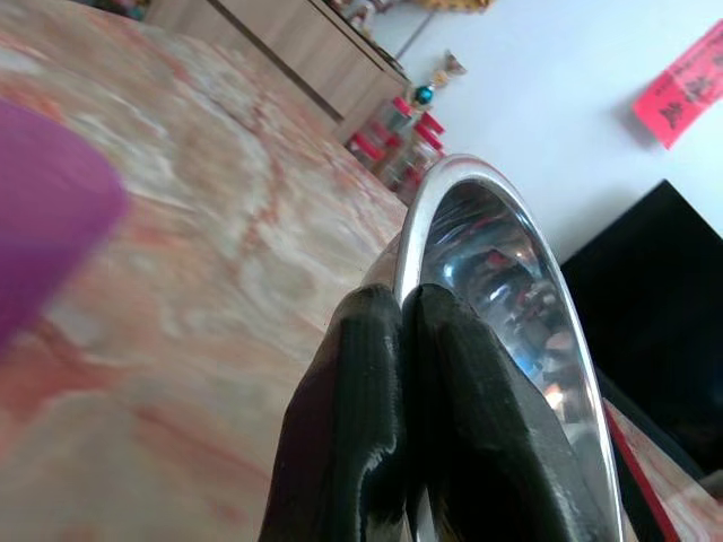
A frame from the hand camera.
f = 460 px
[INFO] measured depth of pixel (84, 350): 20.1 cm
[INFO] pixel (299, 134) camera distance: 74.6 cm
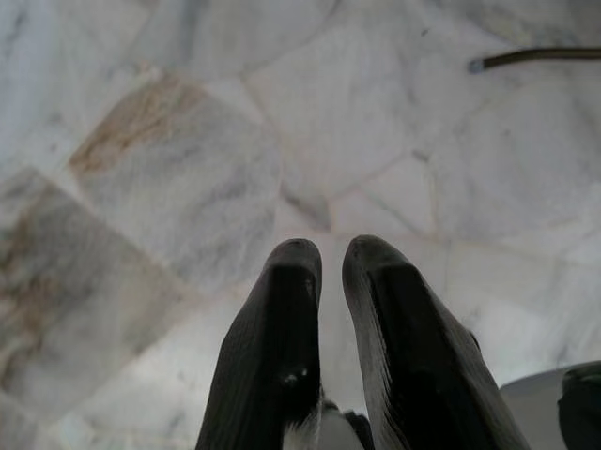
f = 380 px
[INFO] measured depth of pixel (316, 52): 78.8 cm
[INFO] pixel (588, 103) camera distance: 80.3 cm
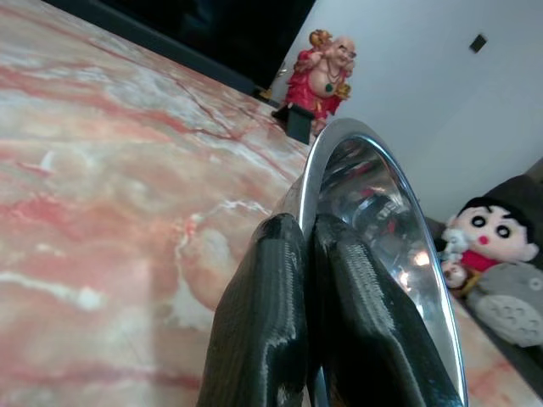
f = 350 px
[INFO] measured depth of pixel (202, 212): 31.6 cm
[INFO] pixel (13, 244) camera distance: 19.4 cm
